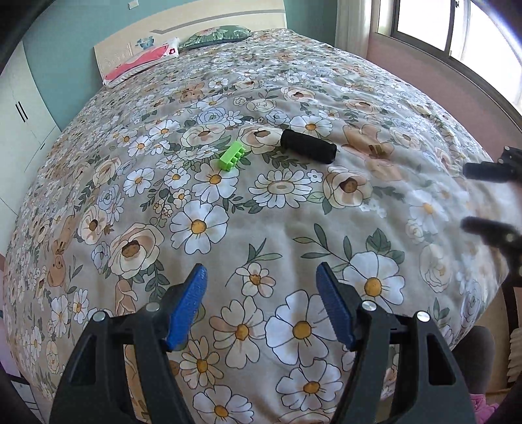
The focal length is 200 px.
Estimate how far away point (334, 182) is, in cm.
25.7
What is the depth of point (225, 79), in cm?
51.6
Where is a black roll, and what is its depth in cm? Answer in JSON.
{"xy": [309, 146], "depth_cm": 27.6}
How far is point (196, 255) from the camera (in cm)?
21.5
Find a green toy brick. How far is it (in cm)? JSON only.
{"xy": [232, 155], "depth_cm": 28.0}
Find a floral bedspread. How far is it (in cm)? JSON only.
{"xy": [277, 228], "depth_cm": 22.9}
